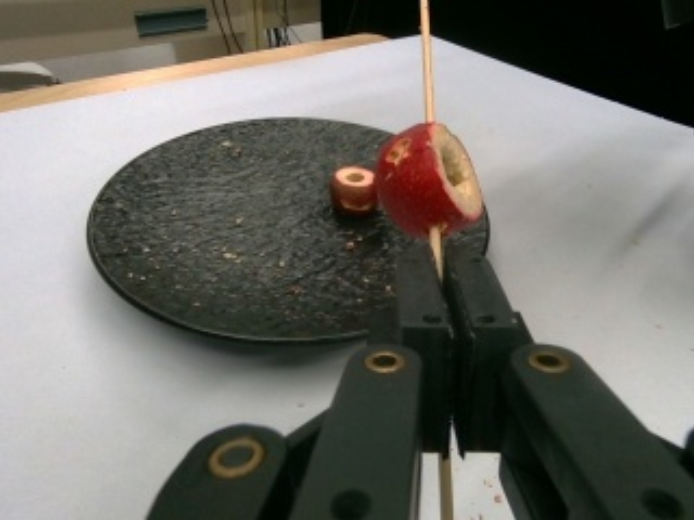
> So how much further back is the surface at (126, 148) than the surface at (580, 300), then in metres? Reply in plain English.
Depth-wise, the surface at (126, 148) exceeds the surface at (580, 300) by 0.099 metres.
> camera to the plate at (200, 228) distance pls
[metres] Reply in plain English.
The photo places the plate at (200, 228) at a depth of 0.257 metres.
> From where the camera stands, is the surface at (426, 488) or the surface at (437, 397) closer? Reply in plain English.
The surface at (426, 488) and the surface at (437, 397) differ in depth, and the closer of them is the surface at (437, 397).
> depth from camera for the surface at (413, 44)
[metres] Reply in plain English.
Relative to the camera, the surface at (413, 44) sits at a depth of 0.586 metres.
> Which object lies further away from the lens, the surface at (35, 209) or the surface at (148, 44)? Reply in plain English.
Between the surface at (35, 209) and the surface at (148, 44), the one lying at greater depth is the surface at (148, 44).
